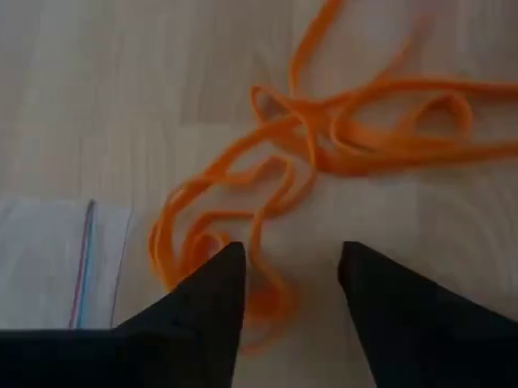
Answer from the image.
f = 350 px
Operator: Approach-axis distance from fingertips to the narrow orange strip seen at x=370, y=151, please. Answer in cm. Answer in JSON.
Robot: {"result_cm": 0.8}
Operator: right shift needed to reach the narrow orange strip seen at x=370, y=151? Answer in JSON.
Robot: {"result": true}
